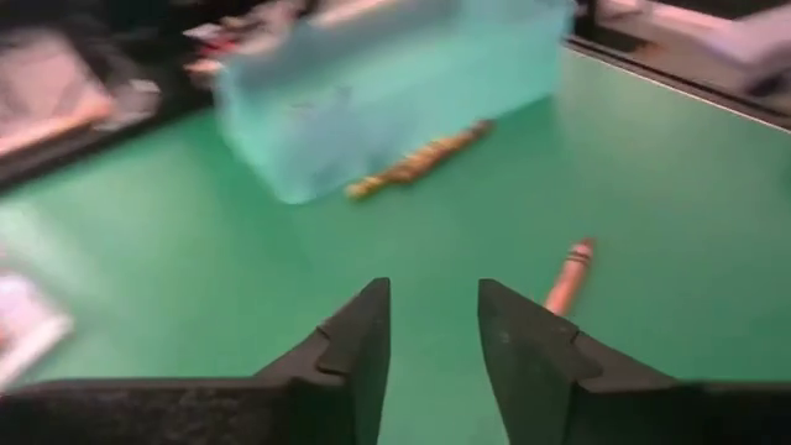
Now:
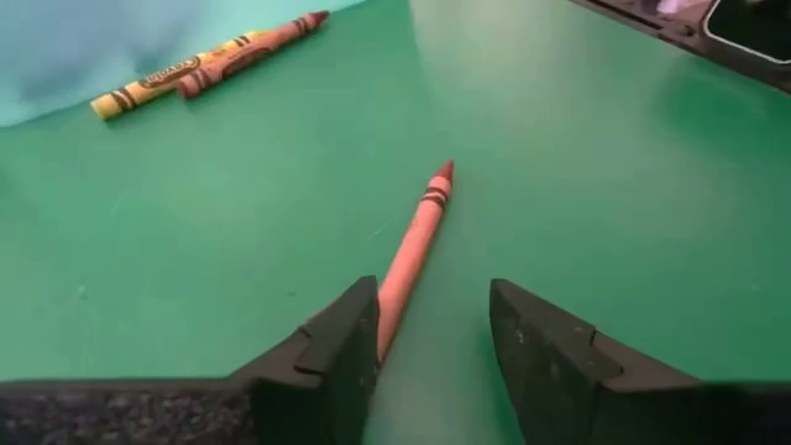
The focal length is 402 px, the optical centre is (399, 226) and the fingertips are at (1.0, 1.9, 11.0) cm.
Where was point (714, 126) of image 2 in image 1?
out of view
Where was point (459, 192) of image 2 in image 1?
[599, 256]
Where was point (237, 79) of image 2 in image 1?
[436, 172]
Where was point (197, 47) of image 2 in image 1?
[405, 149]
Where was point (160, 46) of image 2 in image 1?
[383, 147]
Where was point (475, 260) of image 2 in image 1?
[608, 309]
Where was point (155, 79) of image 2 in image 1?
[381, 173]
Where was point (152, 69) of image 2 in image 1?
[377, 164]
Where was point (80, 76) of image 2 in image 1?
[337, 169]
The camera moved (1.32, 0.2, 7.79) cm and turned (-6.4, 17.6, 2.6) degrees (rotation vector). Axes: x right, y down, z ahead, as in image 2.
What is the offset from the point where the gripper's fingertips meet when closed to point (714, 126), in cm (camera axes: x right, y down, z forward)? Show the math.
Same point in image 1: out of view, so can't triangulate
Estimated depth: about 16.6 cm
Right of the camera: about 13.2 cm
Down from the camera: about -4.2 cm
Offset = (right, down, depth) - fingertips = (13.2, -4.2, 16.6) - (1.0, 1.9, 11.0) = (12.2, -6.1, 5.6) cm
Would the fingertips close on that exact spot? no
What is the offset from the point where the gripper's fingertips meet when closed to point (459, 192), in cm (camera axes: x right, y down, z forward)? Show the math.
Same point in image 1: (599, 256)
Lens distortion: small, but the point shifts too little to triangulate reliably
Estimated depth: about 14.5 cm
Right of the camera = (x - centre x) * depth / focal length = (459 - 399) * 14.5 / 402 = 2.2 cm
Down from the camera = (y - centre y) * depth / focal length = (192 - 226) * 14.5 / 402 = -1.2 cm
Offset = (right, down, depth) - fingertips = (2.2, -1.2, 14.5) - (1.0, 1.9, 11.0) = (1.2, -3.1, 3.5) cm
Would the fingertips close on that exact spot? no
